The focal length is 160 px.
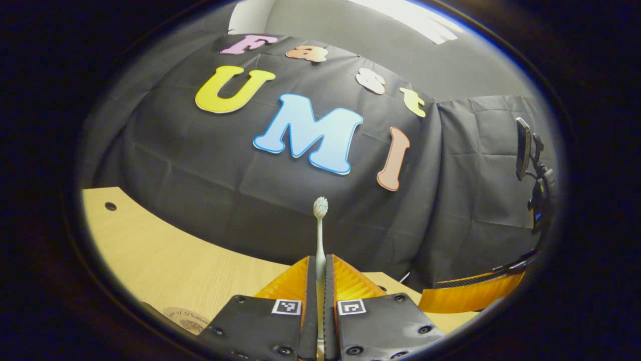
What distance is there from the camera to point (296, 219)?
23.88 inches

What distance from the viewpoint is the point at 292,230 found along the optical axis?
597 millimetres

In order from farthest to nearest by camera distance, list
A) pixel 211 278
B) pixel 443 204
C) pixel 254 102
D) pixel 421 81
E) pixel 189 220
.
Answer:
pixel 421 81 > pixel 443 204 > pixel 254 102 > pixel 189 220 > pixel 211 278

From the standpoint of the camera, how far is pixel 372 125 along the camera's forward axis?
0.750m

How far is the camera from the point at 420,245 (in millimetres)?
774

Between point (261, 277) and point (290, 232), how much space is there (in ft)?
0.877

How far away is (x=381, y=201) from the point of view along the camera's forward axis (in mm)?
718

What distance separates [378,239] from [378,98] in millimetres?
899

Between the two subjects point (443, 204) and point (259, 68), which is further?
point (443, 204)

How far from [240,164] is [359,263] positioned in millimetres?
719

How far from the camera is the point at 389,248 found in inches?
28.41

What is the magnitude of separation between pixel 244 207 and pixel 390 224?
679mm

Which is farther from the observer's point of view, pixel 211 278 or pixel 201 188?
pixel 201 188

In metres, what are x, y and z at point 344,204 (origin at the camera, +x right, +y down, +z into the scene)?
(0.103, 0.093, 0.665)

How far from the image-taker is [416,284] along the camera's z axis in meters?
0.640

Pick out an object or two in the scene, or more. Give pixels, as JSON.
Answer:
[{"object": "pale toothbrush", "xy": [320, 206]}, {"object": "wooden desktop", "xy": [170, 260]}, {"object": "round coaster", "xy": [185, 317]}]

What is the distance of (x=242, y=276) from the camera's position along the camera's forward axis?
1.003 ft

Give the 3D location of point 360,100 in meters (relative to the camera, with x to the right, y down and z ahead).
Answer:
(0.219, -0.524, 0.746)
